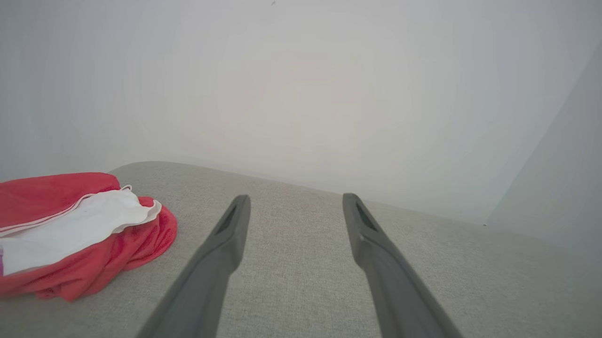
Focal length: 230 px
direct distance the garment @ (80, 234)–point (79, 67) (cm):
49.5
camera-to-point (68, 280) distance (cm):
17.9
